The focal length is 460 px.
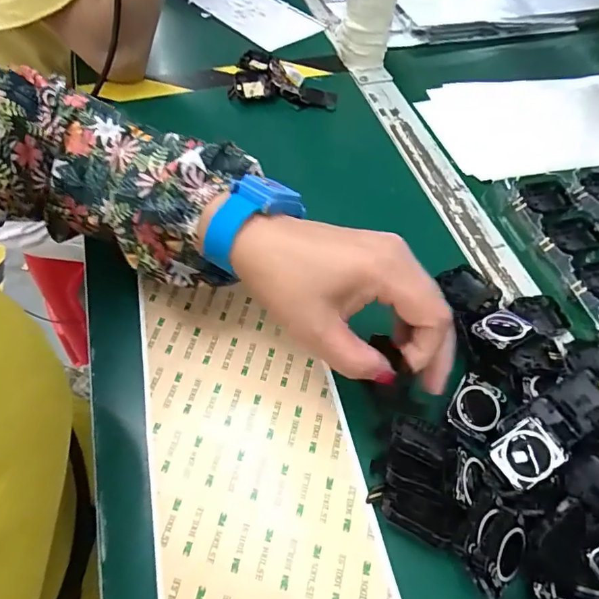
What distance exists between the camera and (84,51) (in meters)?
0.47

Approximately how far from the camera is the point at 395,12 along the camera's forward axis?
0.60 metres

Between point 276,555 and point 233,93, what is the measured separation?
1.428 feet

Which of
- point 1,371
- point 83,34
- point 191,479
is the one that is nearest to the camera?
point 1,371

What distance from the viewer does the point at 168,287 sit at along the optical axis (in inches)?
13.86

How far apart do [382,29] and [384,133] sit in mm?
124

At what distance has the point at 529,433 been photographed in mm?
265

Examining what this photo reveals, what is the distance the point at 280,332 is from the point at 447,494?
152mm

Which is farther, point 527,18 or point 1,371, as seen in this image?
point 527,18

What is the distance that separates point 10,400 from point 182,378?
12.8 centimetres

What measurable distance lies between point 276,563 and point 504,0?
0.72 meters

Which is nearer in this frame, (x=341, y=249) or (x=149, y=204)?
(x=341, y=249)

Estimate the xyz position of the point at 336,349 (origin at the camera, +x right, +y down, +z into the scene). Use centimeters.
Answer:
(1.8, 2.5, 22.7)

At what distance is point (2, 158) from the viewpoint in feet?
0.85

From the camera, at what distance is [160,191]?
0.837 ft

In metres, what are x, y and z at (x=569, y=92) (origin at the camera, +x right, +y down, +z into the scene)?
(0.319, -0.244, 0.548)

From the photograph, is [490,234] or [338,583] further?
[490,234]

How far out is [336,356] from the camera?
0.751 ft

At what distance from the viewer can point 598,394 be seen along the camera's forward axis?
29.0cm

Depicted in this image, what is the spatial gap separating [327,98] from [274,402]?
365 mm

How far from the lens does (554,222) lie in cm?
39.3

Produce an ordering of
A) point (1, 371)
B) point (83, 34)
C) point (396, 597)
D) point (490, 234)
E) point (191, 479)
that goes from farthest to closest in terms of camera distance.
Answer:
1. point (83, 34)
2. point (490, 234)
3. point (191, 479)
4. point (396, 597)
5. point (1, 371)

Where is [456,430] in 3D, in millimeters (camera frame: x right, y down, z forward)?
(99, 83, 289)
